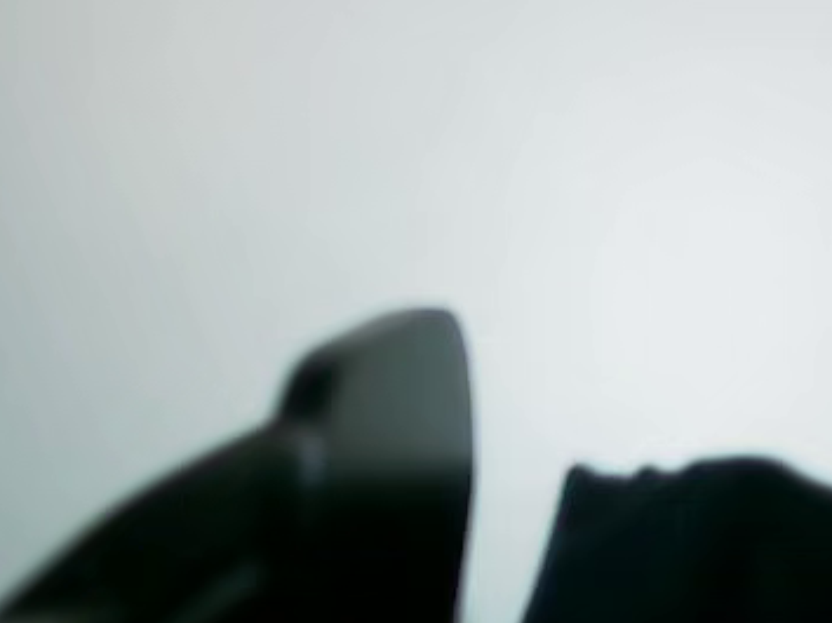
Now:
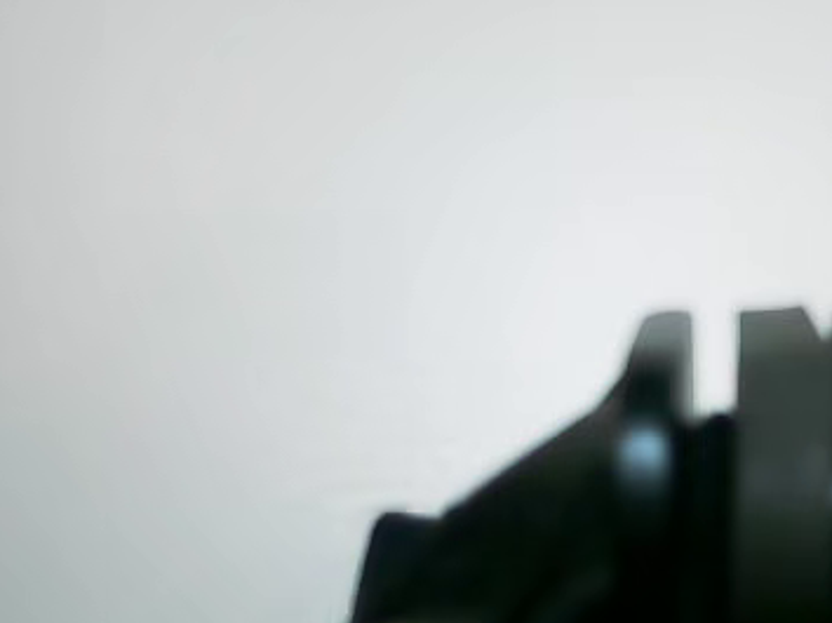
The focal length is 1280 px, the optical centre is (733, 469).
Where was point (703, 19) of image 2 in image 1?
out of view
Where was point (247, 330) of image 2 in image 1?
[400, 203]
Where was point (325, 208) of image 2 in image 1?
[497, 65]
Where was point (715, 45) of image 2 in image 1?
out of view
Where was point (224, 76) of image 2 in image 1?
out of view
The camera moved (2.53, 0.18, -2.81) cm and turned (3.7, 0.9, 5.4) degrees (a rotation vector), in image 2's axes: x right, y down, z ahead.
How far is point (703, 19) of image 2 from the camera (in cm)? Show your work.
Same point in image 1: out of view, so can't triangulate
Depth by eye ≈ 21.4 cm
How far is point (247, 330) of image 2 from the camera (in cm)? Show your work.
Same point in image 1: (400, 203)
Lens distortion: small
Corrected for the turn = (400, 203) rotated by (-3.7, -0.9, -5.4) degrees = (362, 320)
Disparity in x = 362 - 247 = 115 px
Pixels from centre = 362 - 733 = -371 px
Depth = (focal length × move right - pixels from centre × move ahead) / disparity = (1280 × 2.53 - (-371) × (-2.81)) / 115 = (3238.4 - 1042.51) / 115 = 2195.89 / 115 = 19.1 cm
